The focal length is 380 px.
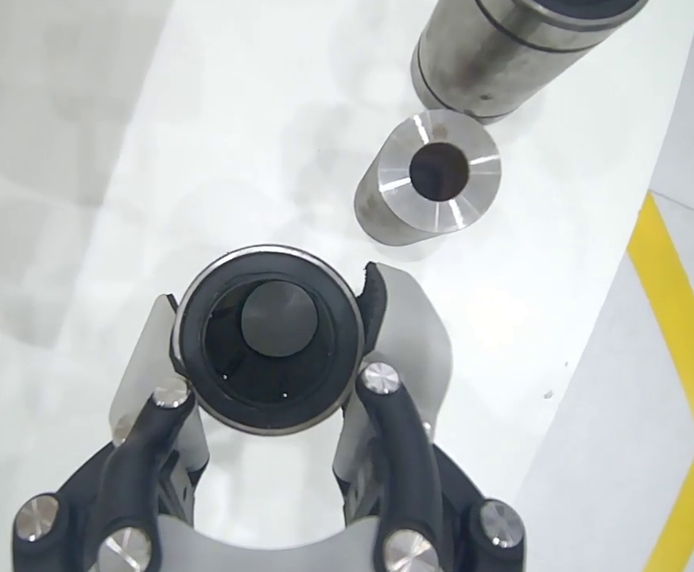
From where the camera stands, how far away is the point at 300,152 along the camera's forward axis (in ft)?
0.547

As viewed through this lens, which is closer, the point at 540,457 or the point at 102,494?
the point at 102,494

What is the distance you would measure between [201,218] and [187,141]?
3.5cm

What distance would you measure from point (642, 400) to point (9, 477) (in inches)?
42.09

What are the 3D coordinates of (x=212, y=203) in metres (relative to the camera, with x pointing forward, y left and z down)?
(0.163, 0.061, -0.037)

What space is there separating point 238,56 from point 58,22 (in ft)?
0.292

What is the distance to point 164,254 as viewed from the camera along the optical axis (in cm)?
16.1

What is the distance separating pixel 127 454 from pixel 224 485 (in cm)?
11.5

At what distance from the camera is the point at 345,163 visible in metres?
0.169

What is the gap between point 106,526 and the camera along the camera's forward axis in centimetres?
5.6

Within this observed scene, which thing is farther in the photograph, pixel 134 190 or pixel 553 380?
pixel 553 380

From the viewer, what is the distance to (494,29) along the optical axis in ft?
0.377

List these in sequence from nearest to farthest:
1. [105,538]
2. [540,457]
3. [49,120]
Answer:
[105,538] < [49,120] < [540,457]

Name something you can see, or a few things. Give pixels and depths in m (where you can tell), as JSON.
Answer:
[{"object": "black-rimmed metal cylinder", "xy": [267, 342]}, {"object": "small metal bushing", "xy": [429, 179], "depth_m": 0.132}, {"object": "larger steel bearing cylinder", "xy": [536, 0], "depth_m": 0.103}]

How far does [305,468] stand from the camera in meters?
0.170

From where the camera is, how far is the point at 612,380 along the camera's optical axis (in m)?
0.851

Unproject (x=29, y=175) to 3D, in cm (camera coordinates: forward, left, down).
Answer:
(15.3, 14.9, -5.3)

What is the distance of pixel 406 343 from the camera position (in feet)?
0.320
